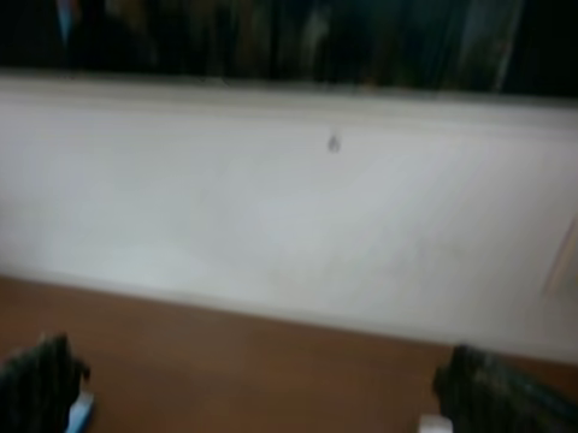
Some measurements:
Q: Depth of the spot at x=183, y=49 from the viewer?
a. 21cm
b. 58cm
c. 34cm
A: b.
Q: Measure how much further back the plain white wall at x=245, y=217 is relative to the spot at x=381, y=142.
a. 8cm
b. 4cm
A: a.
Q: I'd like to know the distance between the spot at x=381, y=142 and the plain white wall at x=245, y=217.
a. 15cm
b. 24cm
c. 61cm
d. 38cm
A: b.
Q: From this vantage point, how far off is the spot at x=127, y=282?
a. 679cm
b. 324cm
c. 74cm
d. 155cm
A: c.
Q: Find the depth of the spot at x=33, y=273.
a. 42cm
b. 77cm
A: b.
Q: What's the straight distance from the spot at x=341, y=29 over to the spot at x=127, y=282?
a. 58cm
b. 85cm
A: a.
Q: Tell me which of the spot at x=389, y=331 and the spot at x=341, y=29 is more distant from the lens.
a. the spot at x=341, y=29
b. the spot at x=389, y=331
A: b.
